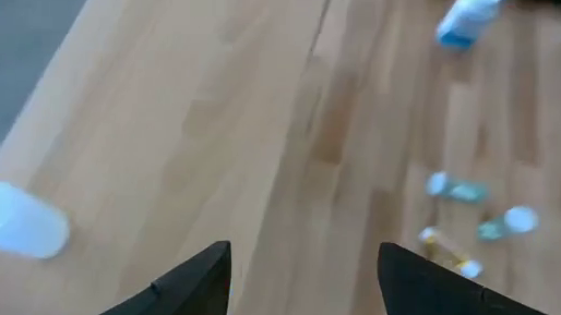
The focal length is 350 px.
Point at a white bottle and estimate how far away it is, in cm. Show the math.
Position in the image: (11, 220)
Edge pixels: (0, 250), (22, 189)
Size in pixels = √((22 - 0)² + (250 - 189)²) = 65 px
Physical size ≈ 3.5 cm
Depth = focal length × physical size / size in pixels = 350 × 3.5 / 65 = 18.8 cm
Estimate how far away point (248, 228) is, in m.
0.252
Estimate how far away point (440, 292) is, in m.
0.073
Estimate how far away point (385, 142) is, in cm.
45.5
